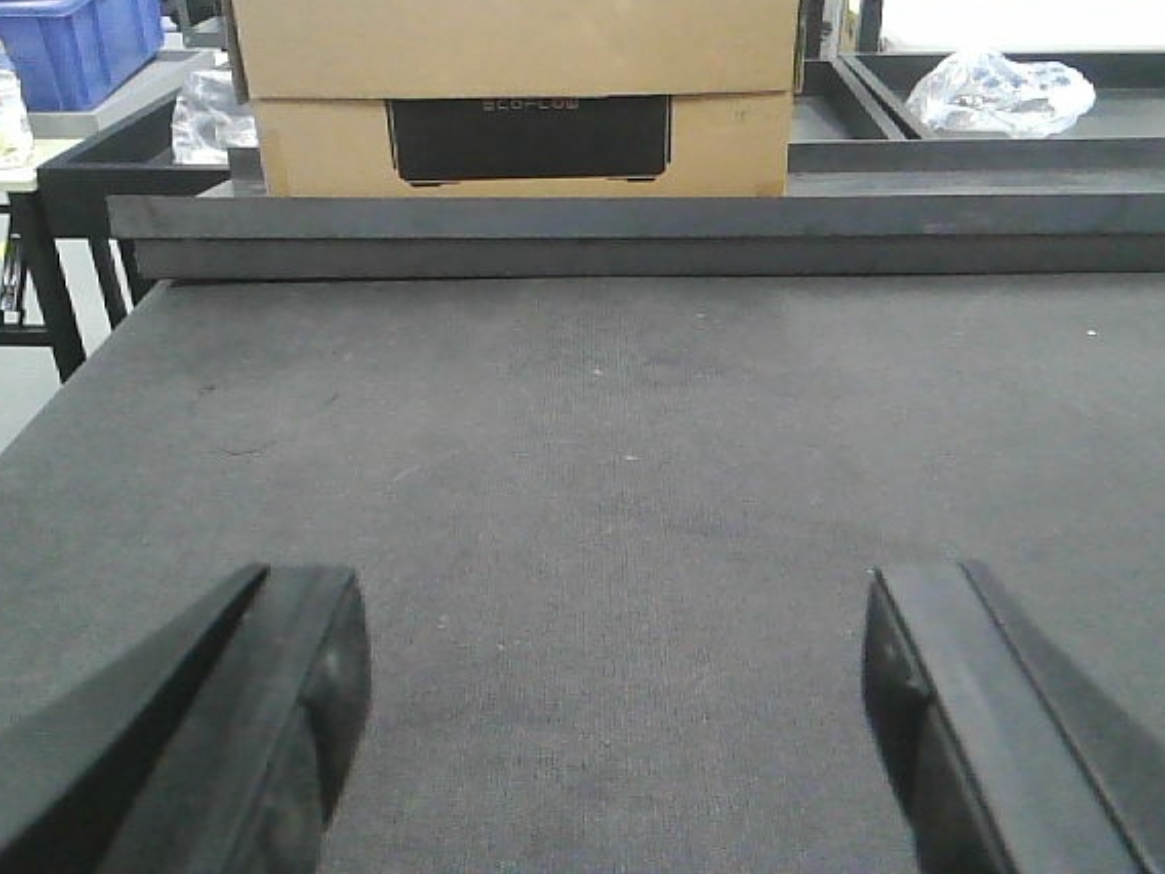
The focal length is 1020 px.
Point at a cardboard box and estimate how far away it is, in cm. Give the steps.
Position in the image: (448, 48)
Edges: (238, 50), (794, 50)
Size in pixels = 794 − 238 = 556 px
Actual size ≈ 46.3 cm
Distance = focal length × actual size / size in pixels = 1020 × 46.3 / 556 = 84.9 cm
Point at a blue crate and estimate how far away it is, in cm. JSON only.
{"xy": [74, 13], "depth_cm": 145.4}
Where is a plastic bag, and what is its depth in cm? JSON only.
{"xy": [977, 93], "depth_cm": 162.4}
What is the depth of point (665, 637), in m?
0.53
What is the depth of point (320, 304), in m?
0.89
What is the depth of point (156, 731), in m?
0.08
